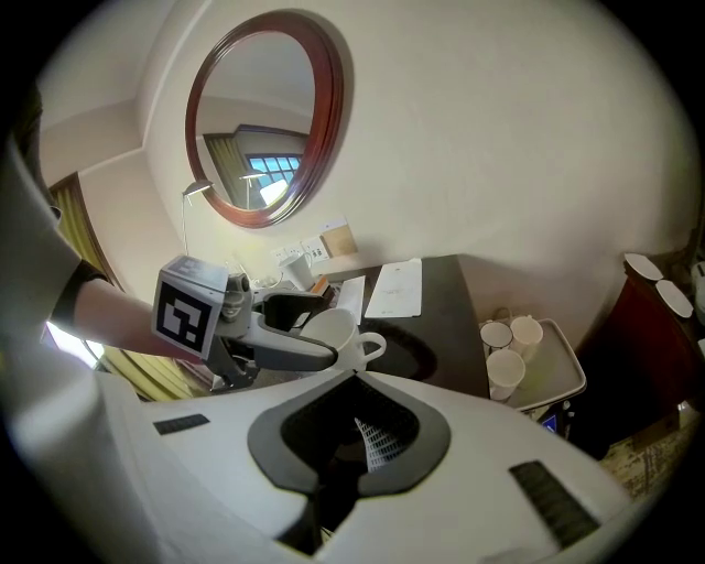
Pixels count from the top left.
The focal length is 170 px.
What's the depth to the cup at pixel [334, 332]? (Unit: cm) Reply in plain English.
The picture puts the cup at pixel [334, 332] at a depth of 24.0 centimeters.
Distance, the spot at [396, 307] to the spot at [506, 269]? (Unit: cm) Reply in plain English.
Between the spot at [396, 307] and the spot at [506, 269], the distance is 36.0 centimeters.
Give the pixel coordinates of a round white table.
I don't see any round white table in this image.
